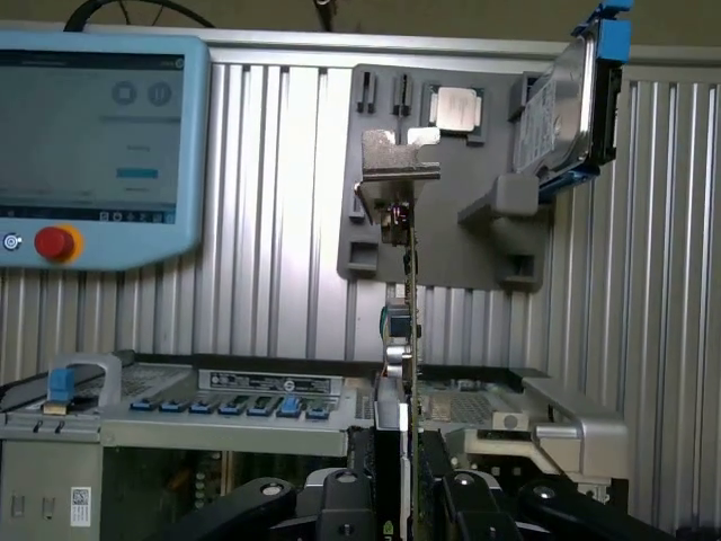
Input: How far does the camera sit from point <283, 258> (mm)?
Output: 453 millimetres.
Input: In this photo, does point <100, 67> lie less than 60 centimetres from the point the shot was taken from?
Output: Yes.
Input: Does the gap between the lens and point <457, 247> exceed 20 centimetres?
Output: Yes.
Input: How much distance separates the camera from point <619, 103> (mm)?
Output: 454 millimetres.
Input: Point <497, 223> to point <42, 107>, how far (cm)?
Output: 46.1 centimetres.
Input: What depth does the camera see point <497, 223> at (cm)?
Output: 44.7 centimetres.
